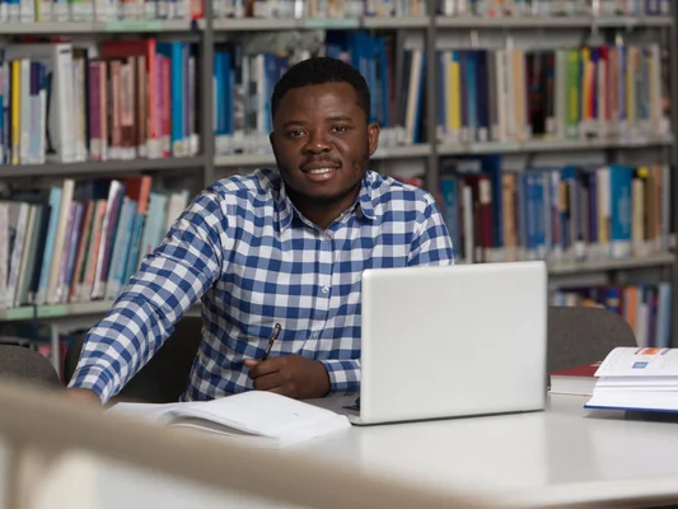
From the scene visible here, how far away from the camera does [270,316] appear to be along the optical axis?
3303 mm

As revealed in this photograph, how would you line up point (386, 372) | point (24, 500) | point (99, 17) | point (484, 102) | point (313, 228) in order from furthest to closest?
1. point (484, 102)
2. point (99, 17)
3. point (313, 228)
4. point (386, 372)
5. point (24, 500)

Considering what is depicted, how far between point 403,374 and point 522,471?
324 millimetres

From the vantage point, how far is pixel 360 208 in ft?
11.0

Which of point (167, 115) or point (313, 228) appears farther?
point (167, 115)

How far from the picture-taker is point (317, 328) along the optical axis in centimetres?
329

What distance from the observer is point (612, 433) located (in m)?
2.57

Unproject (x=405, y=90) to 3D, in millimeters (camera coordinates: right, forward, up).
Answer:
(204, 5749, 505)

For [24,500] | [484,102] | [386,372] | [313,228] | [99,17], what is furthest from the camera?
[484,102]

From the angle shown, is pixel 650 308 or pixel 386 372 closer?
pixel 386 372

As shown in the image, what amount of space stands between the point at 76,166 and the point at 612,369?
8.00 feet

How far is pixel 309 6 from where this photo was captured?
214 inches

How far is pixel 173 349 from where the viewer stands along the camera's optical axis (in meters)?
3.41

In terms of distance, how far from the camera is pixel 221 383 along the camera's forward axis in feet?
10.9

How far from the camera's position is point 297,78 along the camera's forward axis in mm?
3353

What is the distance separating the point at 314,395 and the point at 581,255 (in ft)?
11.1

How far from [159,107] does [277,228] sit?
1813 millimetres

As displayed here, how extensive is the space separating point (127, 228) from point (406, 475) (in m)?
4.30

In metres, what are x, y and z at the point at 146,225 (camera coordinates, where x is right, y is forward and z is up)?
(-0.52, 5.03, 0.08)

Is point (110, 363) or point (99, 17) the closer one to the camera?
point (110, 363)

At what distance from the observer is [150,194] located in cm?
508

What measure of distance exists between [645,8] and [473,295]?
4045 mm

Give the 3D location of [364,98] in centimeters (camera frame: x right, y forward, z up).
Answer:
(5, 345, 29)
